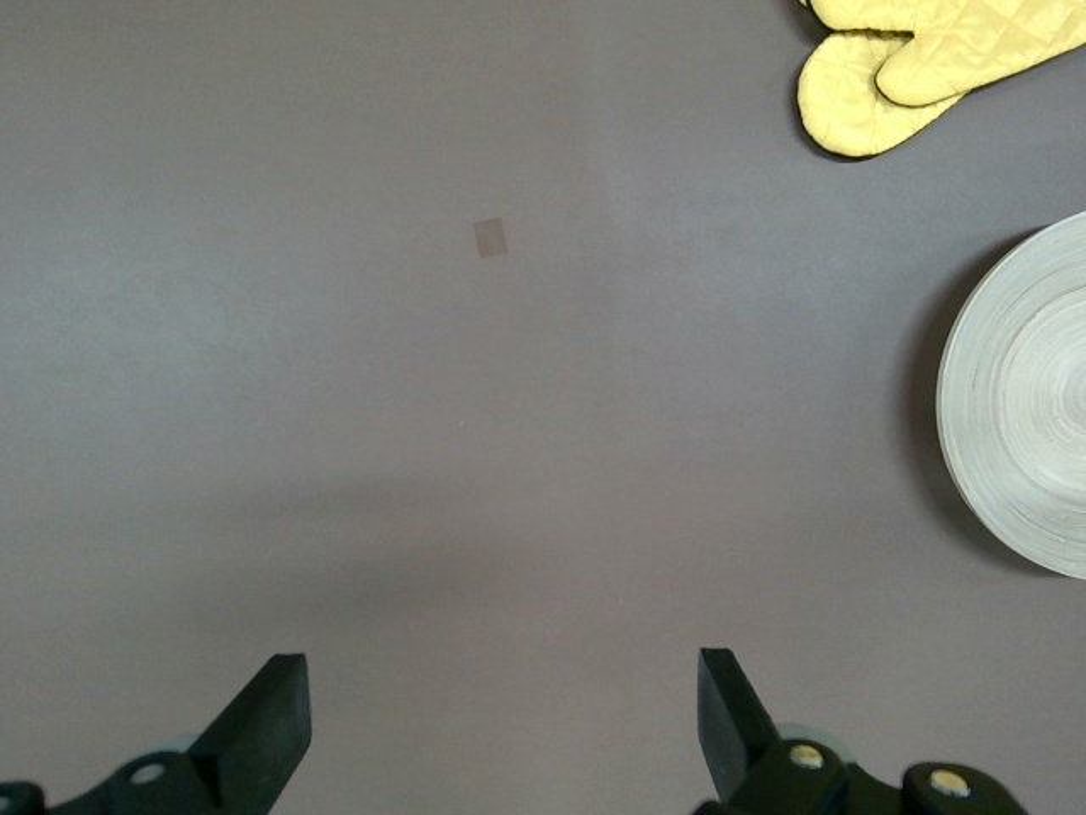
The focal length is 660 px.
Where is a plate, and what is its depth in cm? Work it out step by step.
Pixel: (1012, 372)
Endpoints: (1011, 253), (1011, 547)
Size in pixels = 547 - 253 = 294 px
Physical size ≈ 23.3 cm
Depth = focal length × physical size / size in pixels = 660 × 23.3 / 294 = 52.3 cm
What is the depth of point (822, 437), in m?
0.558
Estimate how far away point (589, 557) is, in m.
0.571
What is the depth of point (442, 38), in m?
0.534
